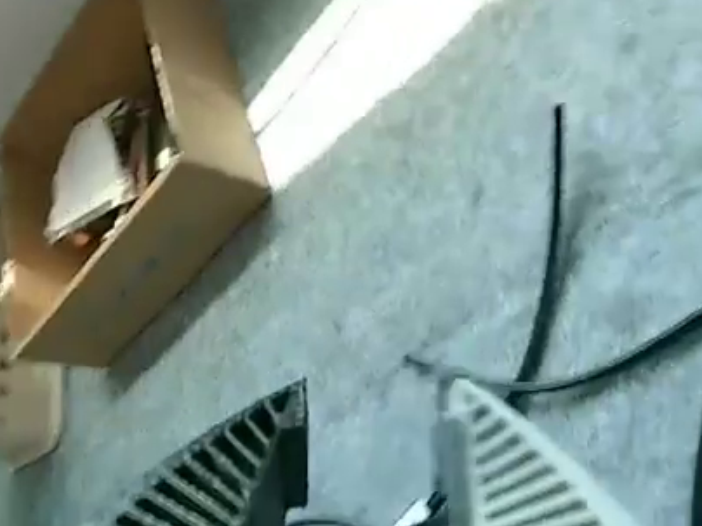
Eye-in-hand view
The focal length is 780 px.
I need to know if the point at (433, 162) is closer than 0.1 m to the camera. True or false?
false

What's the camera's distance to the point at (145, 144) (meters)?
0.420 m

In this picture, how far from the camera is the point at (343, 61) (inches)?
12.9 in

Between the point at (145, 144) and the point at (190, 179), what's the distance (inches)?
4.1 in

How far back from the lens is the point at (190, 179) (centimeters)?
32.9 cm

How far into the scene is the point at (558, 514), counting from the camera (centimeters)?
9.3 cm

